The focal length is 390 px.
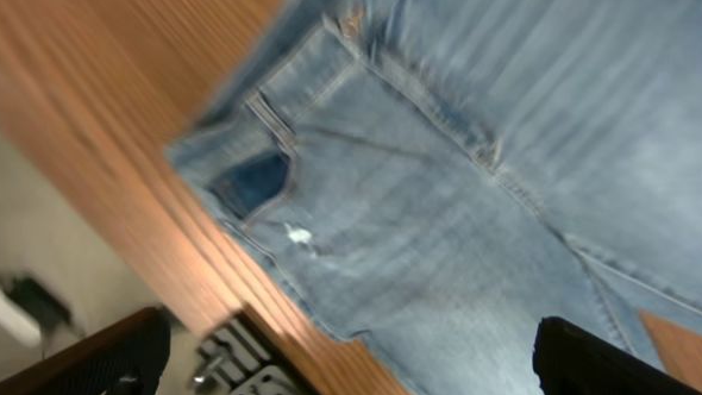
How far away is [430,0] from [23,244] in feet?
5.334

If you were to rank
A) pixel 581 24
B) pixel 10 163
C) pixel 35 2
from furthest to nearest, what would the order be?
pixel 10 163 > pixel 35 2 > pixel 581 24

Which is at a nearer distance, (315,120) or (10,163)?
(315,120)

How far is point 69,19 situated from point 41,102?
0.081m

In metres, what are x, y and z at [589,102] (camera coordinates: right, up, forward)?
(0.206, 0.082, 0.328)

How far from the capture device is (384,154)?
347 millimetres

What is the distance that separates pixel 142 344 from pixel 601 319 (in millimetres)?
409

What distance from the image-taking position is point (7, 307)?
1374 mm

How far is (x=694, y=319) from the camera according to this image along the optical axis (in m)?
0.360

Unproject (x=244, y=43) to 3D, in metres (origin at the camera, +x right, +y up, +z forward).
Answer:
(-0.093, 0.134, 0.335)

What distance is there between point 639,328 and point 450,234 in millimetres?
206

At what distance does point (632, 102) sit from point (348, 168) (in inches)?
9.91

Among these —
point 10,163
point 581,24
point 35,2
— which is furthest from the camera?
point 10,163

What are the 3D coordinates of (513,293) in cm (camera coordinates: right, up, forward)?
(15.4, -9.1, 36.5)

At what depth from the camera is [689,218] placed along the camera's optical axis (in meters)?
0.342

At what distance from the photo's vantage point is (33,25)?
1.125 ft

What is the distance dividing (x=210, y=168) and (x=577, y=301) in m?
0.368

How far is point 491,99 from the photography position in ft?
1.089

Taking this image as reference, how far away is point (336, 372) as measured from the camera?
1.287ft

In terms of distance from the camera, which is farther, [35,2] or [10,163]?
[10,163]

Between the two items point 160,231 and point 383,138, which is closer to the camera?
point 383,138

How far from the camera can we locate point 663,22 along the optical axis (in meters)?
0.313

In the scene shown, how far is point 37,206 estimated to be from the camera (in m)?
1.317
